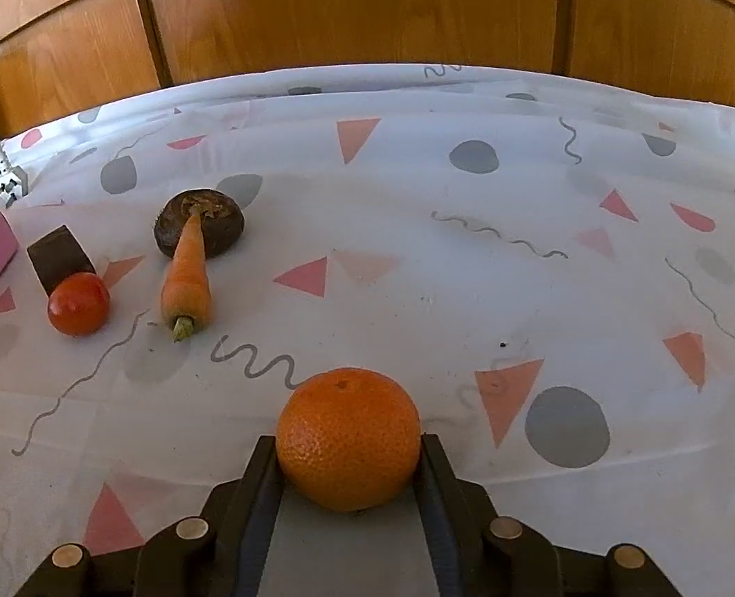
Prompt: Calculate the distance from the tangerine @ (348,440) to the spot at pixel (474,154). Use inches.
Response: 7.9 inches

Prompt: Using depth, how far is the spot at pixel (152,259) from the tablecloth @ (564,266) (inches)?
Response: 7.9 inches

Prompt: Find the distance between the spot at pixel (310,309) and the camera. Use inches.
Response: 6.6 inches

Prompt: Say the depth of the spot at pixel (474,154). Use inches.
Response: 9.5 inches

